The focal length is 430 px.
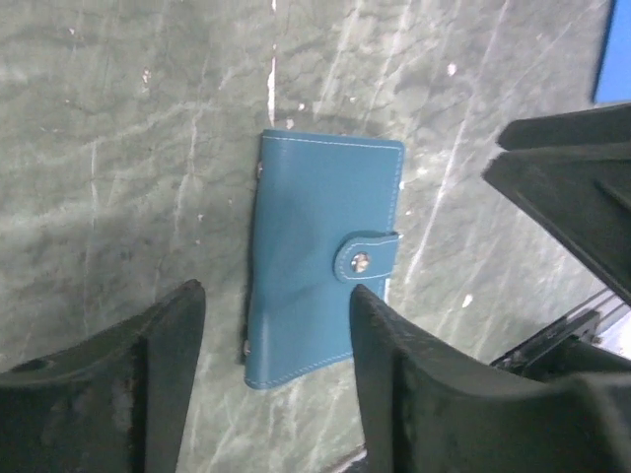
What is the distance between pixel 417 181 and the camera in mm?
237

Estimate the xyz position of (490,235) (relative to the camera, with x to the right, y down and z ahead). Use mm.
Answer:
(124, -1, 308)

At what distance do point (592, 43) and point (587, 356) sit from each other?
11.59 inches

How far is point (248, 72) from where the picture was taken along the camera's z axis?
15.4cm

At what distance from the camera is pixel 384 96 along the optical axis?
7.99 inches

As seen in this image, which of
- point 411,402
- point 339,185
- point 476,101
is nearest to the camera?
point 411,402

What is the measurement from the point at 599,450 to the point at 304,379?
7.58 inches

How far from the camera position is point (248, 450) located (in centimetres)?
20.3

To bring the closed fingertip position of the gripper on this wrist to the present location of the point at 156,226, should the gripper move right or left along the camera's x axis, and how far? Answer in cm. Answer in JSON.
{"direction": "left", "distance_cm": 4.2}

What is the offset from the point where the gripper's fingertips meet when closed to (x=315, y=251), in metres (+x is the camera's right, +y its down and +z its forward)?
(0.014, -0.012, 0.023)

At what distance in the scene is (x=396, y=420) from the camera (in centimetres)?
8.2

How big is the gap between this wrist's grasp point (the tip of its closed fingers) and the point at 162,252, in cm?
4.3

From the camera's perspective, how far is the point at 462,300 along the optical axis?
30.5cm

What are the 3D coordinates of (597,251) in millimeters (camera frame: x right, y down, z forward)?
(103, 6, 160)

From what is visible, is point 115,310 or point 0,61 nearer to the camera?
point 0,61

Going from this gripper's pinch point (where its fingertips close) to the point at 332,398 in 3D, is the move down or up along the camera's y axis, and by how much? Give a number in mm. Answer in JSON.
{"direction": "down", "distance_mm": 71}

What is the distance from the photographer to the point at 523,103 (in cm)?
29.1

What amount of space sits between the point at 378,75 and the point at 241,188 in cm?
8.7

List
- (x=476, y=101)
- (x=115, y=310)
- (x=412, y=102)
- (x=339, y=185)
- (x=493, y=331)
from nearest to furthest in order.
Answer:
1. (x=115, y=310)
2. (x=339, y=185)
3. (x=412, y=102)
4. (x=476, y=101)
5. (x=493, y=331)

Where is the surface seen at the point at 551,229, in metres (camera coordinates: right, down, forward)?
(0.090, -0.003, 0.166)

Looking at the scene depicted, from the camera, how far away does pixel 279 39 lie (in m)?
0.159

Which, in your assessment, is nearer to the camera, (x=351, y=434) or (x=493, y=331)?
(x=351, y=434)

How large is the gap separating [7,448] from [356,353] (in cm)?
9.6

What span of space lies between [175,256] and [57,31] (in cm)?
7.8

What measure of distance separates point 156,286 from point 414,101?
154 millimetres

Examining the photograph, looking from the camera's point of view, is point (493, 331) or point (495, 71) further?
point (493, 331)

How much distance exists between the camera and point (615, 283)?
156 millimetres
